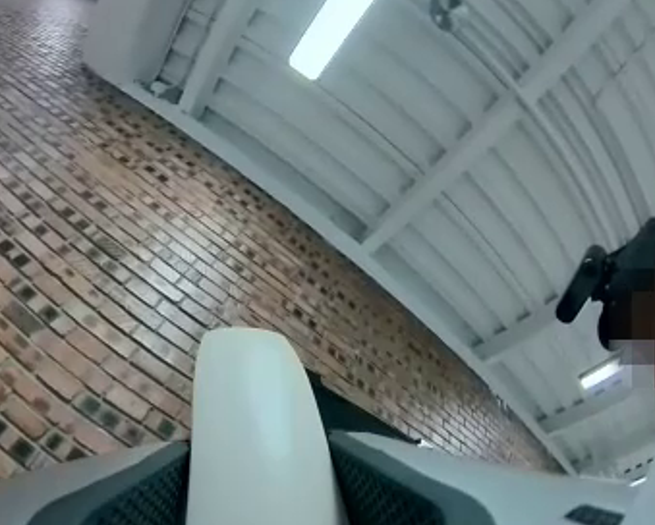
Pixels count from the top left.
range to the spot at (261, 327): 1.0 m
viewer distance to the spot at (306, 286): 1.4 m
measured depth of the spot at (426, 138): 1.8 m
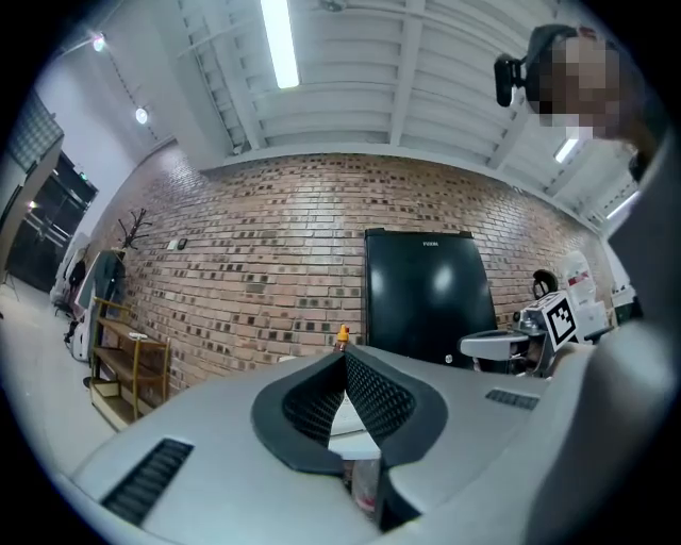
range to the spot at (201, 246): 1.0 m
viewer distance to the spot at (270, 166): 1.3 m
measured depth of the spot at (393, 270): 0.5 m
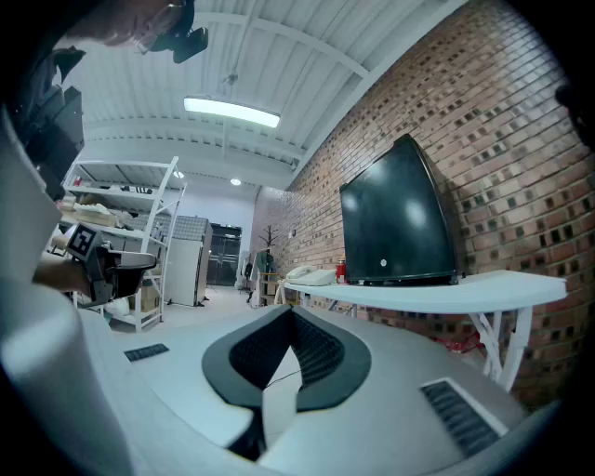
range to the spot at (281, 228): 2.7 m
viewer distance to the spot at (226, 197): 5.3 m
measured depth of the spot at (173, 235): 2.3 m
